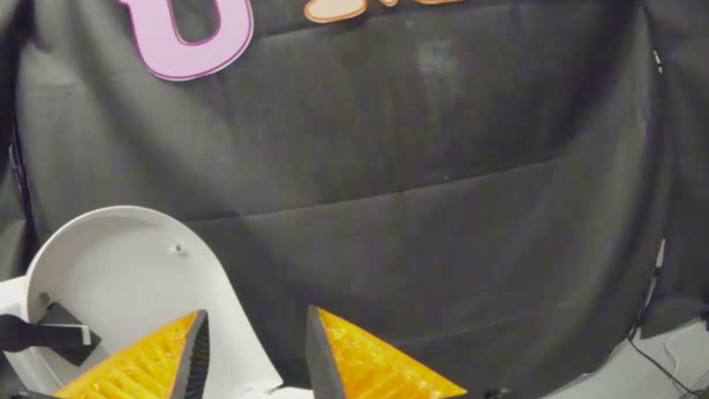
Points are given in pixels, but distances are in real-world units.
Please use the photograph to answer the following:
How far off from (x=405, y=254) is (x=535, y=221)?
0.927 feet

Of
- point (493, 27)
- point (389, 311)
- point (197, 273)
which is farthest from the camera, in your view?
point (389, 311)

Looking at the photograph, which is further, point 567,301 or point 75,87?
point 567,301

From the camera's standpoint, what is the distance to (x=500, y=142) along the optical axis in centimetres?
68.0

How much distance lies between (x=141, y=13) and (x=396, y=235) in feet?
2.42

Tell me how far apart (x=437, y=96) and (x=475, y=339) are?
587mm

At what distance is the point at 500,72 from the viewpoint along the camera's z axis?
646 millimetres

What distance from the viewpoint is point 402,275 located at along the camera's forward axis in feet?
2.40

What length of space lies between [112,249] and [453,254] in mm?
593

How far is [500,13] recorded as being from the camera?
616 millimetres

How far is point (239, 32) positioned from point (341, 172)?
360mm

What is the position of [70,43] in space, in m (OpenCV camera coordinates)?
(-0.622, -0.404, 0.602)

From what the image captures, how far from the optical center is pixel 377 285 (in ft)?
2.40

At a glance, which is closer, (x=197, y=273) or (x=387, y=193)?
(x=197, y=273)

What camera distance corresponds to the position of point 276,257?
720 mm

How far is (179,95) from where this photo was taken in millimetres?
650

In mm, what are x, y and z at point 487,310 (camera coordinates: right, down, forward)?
(296, 273, 751)

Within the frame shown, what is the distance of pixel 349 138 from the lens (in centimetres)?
67.5

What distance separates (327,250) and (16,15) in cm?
99.8

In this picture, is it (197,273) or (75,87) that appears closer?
(197,273)

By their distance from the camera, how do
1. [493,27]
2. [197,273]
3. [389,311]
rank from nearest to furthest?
[197,273] → [493,27] → [389,311]

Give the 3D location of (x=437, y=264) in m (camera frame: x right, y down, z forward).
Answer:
(0.168, 0.147, 0.728)

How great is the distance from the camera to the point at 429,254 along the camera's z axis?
2.372ft
